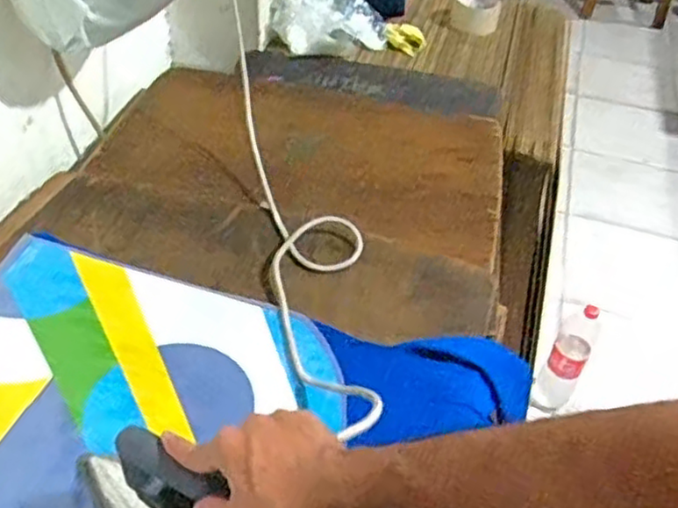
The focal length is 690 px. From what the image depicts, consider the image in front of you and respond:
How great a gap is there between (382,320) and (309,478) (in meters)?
0.364

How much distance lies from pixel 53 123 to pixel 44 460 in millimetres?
543

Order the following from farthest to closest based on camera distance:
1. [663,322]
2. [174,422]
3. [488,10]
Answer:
[663,322] > [488,10] > [174,422]

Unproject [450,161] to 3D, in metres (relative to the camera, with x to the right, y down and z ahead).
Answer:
(0.159, -0.131, 0.991)

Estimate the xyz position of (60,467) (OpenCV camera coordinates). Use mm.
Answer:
(-254, 194, 631)

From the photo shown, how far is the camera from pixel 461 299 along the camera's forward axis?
32.59 inches

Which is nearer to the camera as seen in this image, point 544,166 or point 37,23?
point 37,23

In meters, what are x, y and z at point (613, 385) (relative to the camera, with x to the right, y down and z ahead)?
(0.713, 0.341, 1.803)

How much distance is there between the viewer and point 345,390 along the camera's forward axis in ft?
2.148

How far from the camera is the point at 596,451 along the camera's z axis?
1.181 ft

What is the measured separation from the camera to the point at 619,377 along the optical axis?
181.3 cm

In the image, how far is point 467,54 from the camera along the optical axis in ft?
4.222

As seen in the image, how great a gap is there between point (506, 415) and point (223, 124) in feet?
1.878

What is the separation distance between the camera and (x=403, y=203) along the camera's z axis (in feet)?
3.031

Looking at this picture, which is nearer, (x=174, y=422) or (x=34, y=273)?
(x=174, y=422)

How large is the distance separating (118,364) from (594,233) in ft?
5.744

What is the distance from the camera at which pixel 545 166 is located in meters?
1.037

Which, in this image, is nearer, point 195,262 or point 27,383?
point 27,383

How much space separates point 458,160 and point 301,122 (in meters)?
0.231

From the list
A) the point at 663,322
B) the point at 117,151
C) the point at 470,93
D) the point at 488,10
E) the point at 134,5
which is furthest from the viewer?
the point at 663,322

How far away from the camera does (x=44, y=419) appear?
67.0cm

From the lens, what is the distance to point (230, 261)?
83.7 centimetres

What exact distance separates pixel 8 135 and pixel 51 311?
27.2 cm
